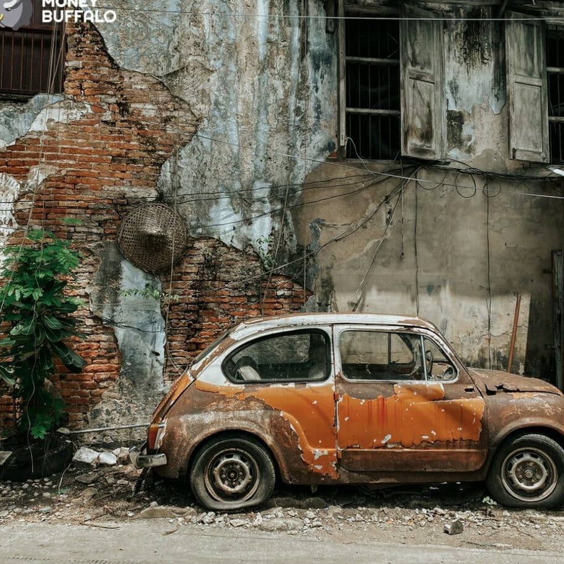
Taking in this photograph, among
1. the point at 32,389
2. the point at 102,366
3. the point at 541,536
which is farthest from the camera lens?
the point at 102,366

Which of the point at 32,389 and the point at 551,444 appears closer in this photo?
the point at 551,444

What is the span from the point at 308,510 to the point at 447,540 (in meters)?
1.16

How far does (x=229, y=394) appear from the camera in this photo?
5.05 m

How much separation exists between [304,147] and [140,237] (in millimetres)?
2411

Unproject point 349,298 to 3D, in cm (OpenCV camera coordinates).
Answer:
(88, 22, 774)

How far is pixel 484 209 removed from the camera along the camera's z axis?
8044 mm

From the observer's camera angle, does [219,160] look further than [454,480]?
Yes

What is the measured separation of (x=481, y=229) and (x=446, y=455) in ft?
12.8

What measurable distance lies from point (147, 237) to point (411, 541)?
4466mm

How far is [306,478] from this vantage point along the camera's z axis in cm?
501

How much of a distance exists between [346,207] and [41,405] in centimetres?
435

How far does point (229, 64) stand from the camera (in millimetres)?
7712

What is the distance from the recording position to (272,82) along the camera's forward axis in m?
7.78

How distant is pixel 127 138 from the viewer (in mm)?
7455

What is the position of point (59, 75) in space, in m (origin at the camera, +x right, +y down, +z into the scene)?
(-2.79, -2.59, 7.47)

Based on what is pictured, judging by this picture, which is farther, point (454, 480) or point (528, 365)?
point (528, 365)

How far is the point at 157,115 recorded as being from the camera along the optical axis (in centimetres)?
754

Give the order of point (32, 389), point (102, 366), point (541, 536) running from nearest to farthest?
point (541, 536), point (32, 389), point (102, 366)

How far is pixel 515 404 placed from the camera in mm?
5135

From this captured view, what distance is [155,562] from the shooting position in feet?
13.5

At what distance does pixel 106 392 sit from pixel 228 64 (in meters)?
4.41

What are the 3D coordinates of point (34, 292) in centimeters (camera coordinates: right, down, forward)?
(-242, 10, 581)
